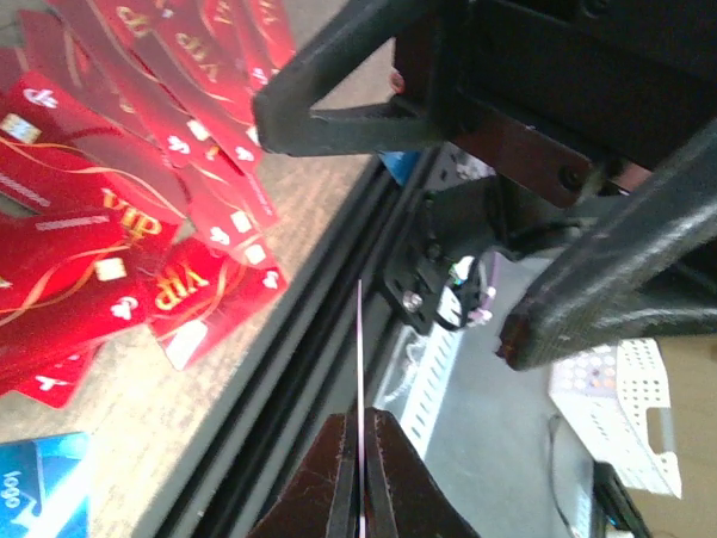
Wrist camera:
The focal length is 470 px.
Query: Could you estimate how far point <650, 325> is from the camera, in centimeters?
Result: Depth: 9.9 centimetres.
Query: Depth reading at point <696, 260>, in centimeters?
Result: The camera is 10.2 centimetres from point <696, 260>.
Query: Distance between point <61, 424> and point <698, 368> please
In centimeters, please.
Result: Close to 338.0 centimetres.
Query: closest to cam between point <61, 424> and point <249, 506>?
Result: Point <61, 424> sits closer.
Query: Going by depth from the camera, is point <41, 350> the nearer one relative to point <698, 368>? Write 1 for yes and 0 for no.
Result: 1
Query: Point <493, 325> is less than 80 centimetres from camera, true? Write 1 for yes and 0 for no.
Result: 1
Query: Straight-line distance, point <493, 325> to point <249, 506>, in centimeters?
Result: About 32.0 centimetres.
